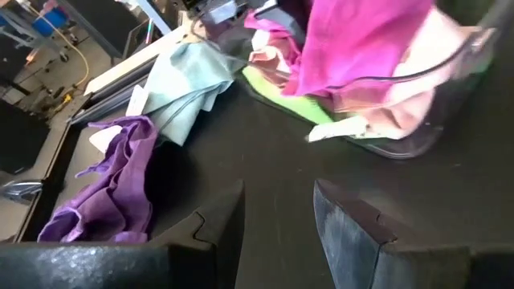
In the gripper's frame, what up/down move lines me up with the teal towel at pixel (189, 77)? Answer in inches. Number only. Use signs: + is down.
-1.0
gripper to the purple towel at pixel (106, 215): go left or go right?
left
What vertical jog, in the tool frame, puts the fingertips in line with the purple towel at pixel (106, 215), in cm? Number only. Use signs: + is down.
10.3
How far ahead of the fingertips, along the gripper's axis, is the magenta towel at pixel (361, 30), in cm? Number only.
10.8
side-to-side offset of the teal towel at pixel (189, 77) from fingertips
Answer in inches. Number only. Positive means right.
-4.0
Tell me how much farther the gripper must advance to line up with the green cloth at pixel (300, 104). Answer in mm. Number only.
141
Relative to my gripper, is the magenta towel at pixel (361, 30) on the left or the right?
right
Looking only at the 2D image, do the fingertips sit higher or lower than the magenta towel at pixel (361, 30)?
lower
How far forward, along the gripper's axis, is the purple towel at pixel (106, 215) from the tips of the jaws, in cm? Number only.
13.1
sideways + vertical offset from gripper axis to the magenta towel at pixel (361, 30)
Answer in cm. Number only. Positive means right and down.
[6.4, -7.1]
